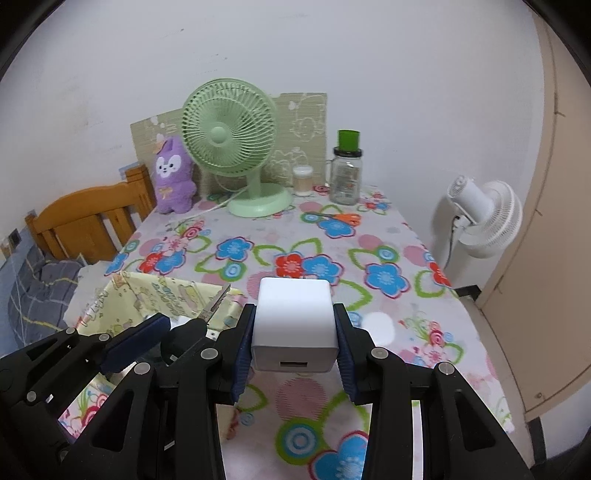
Which statement about distance from the camera is false: the purple plush toy is nearer or the white charger cube at column 294, row 331 is nearer?

The purple plush toy is nearer.

To move the purple plush toy to the centre of the picture, should it be slid left or right?

Right.

A crop window starts centred on the image; to move it farther from the purple plush toy, should it slide right or left?

Right.

Which one would leave more free room on a small plate if set down on it, the purple plush toy or the white charger cube at column 294, row 331?

The white charger cube.

In a y-up frame laid over the photo, is the y component of the offset vector from the white charger cube at column 294, row 331 toward the pale green desk fan negative or positive?

Positive.

In a camera frame with z pointing forward, is the z-offset from the pale green desk fan to the white charger cube at column 294, row 331 positive or negative?

Negative.

